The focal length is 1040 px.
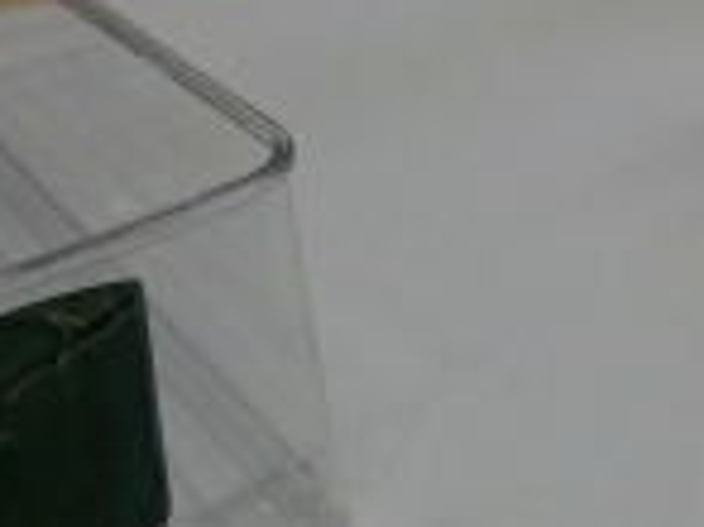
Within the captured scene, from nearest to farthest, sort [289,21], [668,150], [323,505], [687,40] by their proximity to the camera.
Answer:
[323,505] < [668,150] < [687,40] < [289,21]

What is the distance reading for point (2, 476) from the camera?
7.3 cm

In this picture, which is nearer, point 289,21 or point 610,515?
point 610,515

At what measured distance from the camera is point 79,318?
0.087 m

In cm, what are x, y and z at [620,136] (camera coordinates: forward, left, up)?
(30.1, -7.9, 3.8)

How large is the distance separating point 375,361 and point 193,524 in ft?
0.237

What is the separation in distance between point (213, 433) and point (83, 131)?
96 millimetres

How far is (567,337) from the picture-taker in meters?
0.230

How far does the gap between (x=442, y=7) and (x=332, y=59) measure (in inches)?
2.31

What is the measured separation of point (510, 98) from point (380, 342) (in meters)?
0.124

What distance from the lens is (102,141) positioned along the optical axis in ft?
0.731

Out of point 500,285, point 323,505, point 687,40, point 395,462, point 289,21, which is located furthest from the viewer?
point 289,21

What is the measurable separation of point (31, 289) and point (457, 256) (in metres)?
0.159

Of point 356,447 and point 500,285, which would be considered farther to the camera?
point 500,285

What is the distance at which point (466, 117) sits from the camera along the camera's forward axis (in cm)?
32.1

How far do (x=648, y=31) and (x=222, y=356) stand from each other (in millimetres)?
262

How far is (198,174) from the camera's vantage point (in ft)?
0.583

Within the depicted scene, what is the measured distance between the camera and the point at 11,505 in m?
0.074

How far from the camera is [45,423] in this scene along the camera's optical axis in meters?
0.078

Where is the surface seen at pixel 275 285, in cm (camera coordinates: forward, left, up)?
(15.0, 1.0, -0.3)

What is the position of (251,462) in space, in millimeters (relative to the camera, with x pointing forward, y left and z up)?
(166, 15, -31)

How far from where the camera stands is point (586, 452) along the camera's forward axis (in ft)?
0.658

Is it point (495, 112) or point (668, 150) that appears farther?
point (495, 112)
